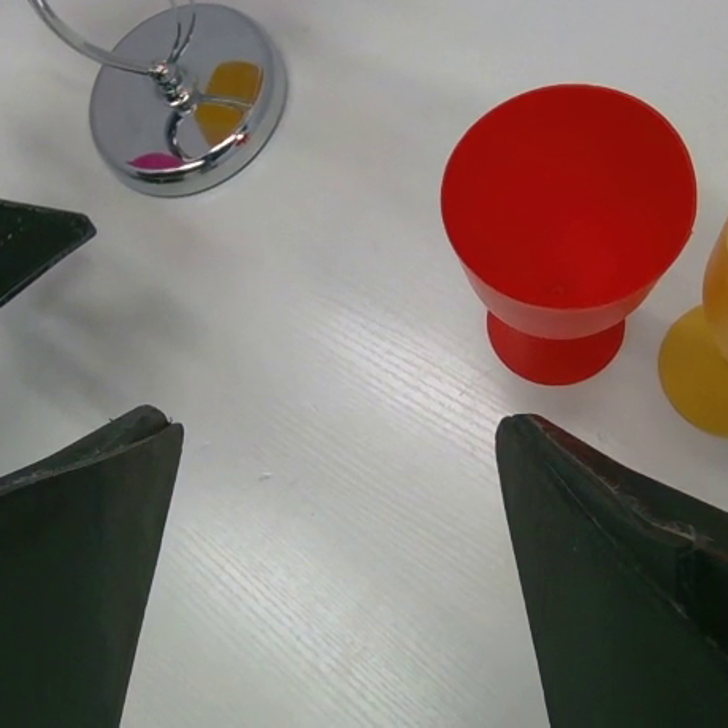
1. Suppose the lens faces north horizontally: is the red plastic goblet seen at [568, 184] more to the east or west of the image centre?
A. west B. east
B
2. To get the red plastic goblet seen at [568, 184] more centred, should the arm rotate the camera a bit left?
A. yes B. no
B
